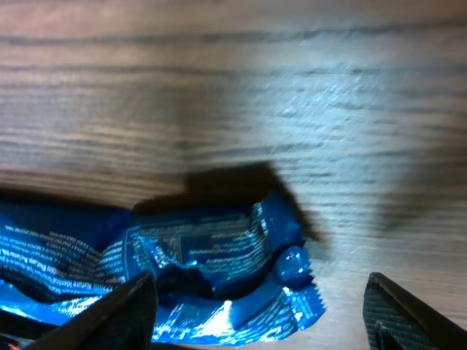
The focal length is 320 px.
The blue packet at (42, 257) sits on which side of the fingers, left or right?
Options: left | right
left
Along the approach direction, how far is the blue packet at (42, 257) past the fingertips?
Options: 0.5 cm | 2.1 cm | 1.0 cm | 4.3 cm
2.1 cm
